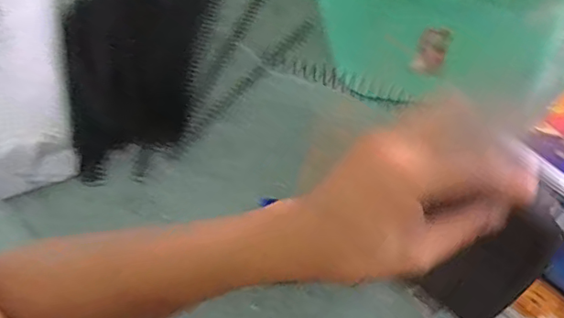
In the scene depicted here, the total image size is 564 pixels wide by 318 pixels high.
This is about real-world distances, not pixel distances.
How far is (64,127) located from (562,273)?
45.1 centimetres

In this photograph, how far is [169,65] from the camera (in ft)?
2.049

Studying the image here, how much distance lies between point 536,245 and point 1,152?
17.98 inches

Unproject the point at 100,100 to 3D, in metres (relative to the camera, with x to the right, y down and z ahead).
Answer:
(-0.177, -0.058, 0.600)

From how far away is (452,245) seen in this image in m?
0.265

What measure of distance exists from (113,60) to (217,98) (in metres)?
0.119

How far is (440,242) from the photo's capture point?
0.855ft

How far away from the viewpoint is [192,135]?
1.931ft

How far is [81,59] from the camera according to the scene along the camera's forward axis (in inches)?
24.56

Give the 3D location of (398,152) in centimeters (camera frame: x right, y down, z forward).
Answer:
(5.4, -0.3, 25.0)

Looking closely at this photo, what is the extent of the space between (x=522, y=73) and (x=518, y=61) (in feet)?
0.068

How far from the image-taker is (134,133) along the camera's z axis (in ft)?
1.937

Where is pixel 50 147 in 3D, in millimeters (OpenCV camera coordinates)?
(-201, -10, 539)

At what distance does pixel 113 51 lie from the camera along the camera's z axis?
24.79 inches

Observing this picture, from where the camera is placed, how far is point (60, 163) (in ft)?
1.840

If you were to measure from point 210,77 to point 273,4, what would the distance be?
0.118m

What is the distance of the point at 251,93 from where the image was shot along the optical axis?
1.965ft

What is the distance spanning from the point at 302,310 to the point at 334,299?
2.8cm
